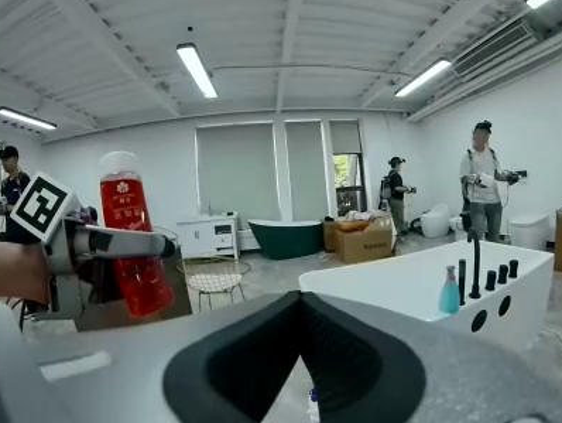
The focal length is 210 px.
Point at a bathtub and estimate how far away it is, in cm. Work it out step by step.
Location: (283, 241)
Edge pixels: (255, 239), (322, 241)
Span in the image = √((322 − 255)² + (241 − 239)²) = 67 px
Actual span ≈ 109.2 cm
Distance = focal length × actual span / span in the image = 210 × 109.2 / 67 = 342.3 cm
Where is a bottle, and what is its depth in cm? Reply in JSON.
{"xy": [146, 287], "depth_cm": 19.9}
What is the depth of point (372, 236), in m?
2.895
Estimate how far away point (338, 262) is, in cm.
299.9
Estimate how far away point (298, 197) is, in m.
4.089
